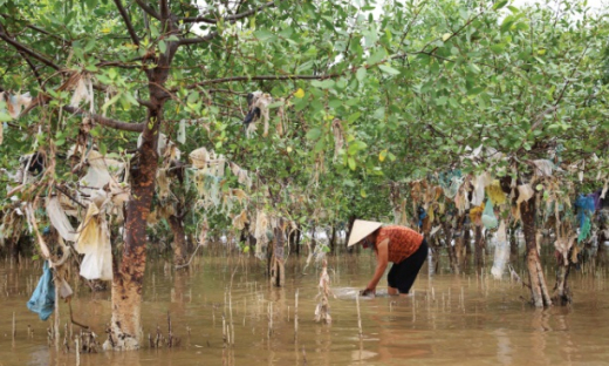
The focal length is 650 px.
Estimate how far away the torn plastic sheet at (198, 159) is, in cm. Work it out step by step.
Endpoints: (199, 147), (199, 169)
True size ≈ 25.7 cm
Size in pixels = 169 - 147 = 22 px
Distance from the camera = focal length × true size / size in pixels = 650 × 25.7 / 22 = 759.3 cm
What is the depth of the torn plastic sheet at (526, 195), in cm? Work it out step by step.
Endpoints: (525, 183), (525, 201)
True size ≈ 26.0 cm
Size in pixels = 201 - 183 = 18 px
Distance from the camera = focal length × true size / size in pixels = 650 × 26.0 / 18 = 938.9 cm
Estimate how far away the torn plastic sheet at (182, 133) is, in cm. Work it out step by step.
Endpoints: (181, 119), (181, 144)
True size ≈ 25.0 cm
Size in pixels = 144 - 119 = 25 px
Distance from the camera = focal length × true size / size in pixels = 650 × 25.0 / 25 = 650.0 cm
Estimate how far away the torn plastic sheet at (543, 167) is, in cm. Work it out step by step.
Endpoints: (533, 163), (554, 164)
True size ≈ 29.3 cm
Size in pixels = √((554 - 533)² + (164 - 163)²) = 21 px
Distance from the camera = focal length × true size / size in pixels = 650 × 29.3 / 21 = 906.9 cm
